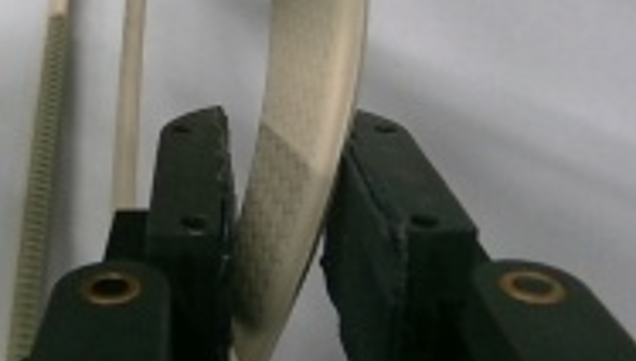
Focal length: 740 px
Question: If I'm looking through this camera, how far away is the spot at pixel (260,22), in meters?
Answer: 0.196 m.

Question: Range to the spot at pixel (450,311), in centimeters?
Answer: 8.0 cm.

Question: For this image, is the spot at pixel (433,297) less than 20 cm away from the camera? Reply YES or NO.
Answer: YES.

